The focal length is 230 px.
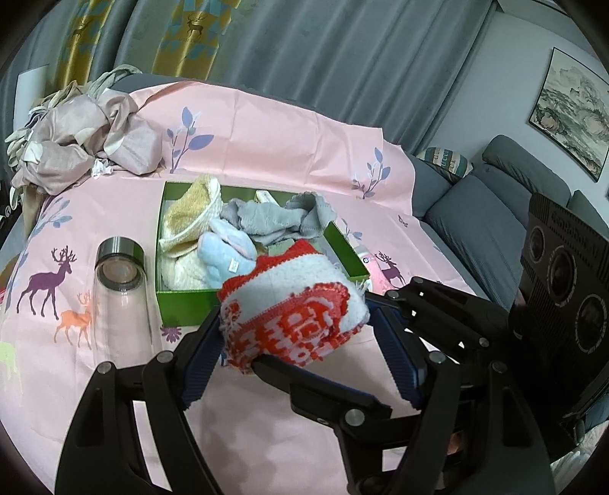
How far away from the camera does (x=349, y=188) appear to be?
2.329 ft

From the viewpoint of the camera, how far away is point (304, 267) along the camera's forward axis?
100 mm

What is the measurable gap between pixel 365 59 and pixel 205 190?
109.9 cm

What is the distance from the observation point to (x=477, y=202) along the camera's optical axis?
815 millimetres

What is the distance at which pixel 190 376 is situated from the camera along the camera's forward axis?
0.066 metres

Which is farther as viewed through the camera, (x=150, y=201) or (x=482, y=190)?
(x=482, y=190)

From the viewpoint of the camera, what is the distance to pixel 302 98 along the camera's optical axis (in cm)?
90.1

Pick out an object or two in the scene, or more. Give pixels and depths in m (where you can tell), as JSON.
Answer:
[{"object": "yellow towel", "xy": [190, 213], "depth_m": 0.264}, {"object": "grey cloth", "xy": [274, 221], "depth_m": 0.304}, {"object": "clear bottle", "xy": [122, 289]}, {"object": "green box", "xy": [183, 305], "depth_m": 0.198}, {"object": "light blue plush", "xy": [225, 263], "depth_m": 0.222}]

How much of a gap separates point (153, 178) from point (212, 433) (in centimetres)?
44.4

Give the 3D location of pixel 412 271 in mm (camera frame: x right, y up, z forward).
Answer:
(254, -53, 511)

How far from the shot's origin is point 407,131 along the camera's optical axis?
1266 mm

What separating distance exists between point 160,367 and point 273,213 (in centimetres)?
26.0

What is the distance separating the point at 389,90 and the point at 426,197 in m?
0.640

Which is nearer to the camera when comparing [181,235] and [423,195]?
[181,235]

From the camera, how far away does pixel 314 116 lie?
603 millimetres

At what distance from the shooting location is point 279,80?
2.650ft

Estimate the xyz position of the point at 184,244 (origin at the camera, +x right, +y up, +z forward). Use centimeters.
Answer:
(-13.7, 0.5, 23.9)

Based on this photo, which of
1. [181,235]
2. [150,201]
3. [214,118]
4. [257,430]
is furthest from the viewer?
[214,118]
